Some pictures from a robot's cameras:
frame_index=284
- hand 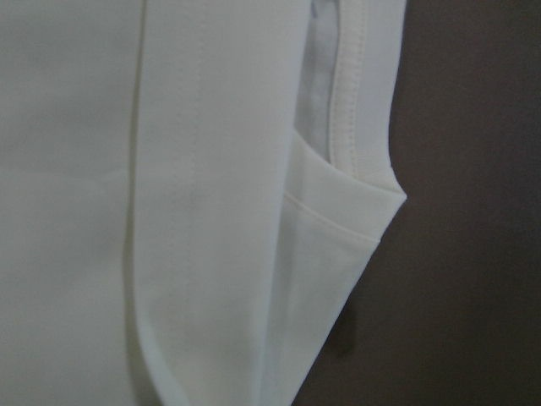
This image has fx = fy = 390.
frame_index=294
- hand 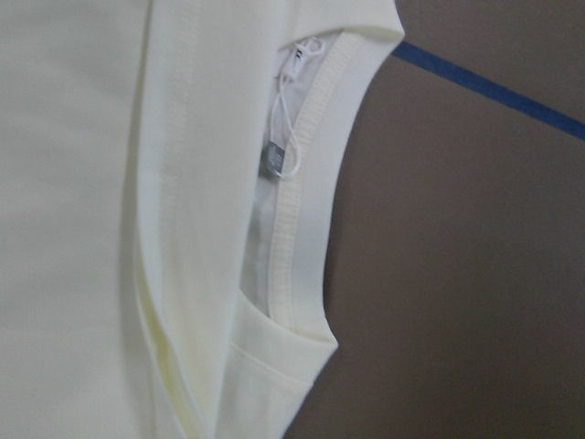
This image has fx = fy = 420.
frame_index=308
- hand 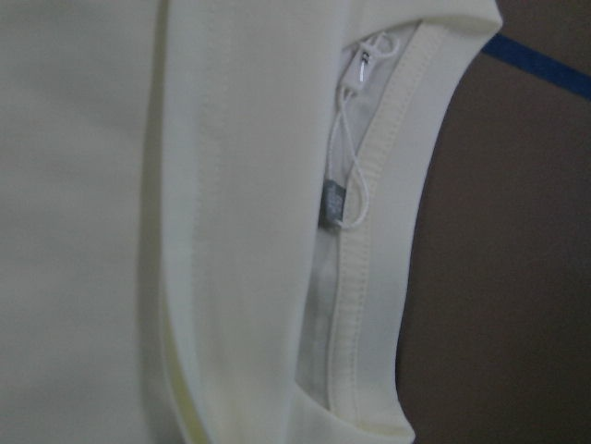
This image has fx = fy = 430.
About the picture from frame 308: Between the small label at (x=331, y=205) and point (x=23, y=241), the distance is 97 mm.
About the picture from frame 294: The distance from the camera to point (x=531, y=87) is 255 mm.
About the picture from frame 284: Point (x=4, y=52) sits 122 mm from the camera.
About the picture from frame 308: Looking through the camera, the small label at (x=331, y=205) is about 153 mm away.
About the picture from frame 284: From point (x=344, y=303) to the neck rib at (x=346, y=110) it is 82 mm.
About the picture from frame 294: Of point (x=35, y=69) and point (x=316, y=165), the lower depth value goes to point (x=35, y=69).
